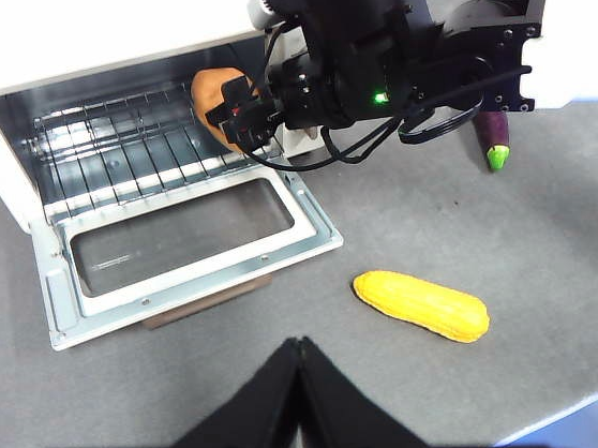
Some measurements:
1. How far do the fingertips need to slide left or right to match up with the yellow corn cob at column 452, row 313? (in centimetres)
14.6 centimetres to the right
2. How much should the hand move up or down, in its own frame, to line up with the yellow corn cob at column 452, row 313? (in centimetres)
14.4 centimetres down
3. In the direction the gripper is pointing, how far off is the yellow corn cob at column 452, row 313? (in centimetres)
31.0 centimetres
